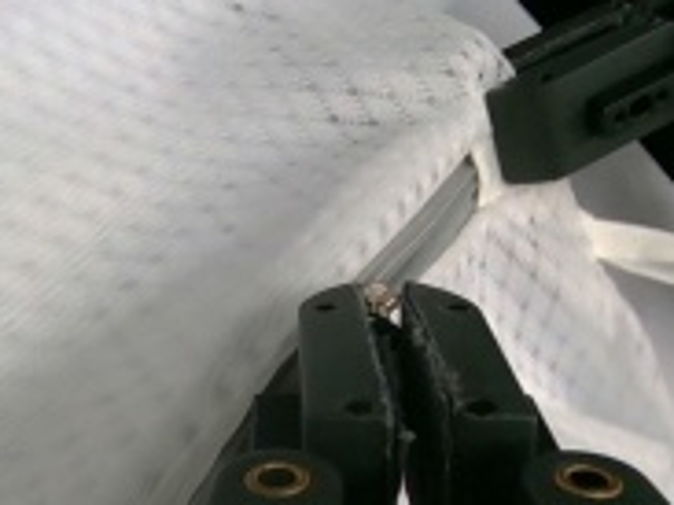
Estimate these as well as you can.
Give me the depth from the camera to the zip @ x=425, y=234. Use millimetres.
173 mm

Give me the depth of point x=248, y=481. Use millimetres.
69 mm

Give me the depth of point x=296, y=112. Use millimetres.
173 mm

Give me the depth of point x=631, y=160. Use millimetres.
286 mm

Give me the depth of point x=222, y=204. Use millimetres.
150 mm

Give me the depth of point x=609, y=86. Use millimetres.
181 mm

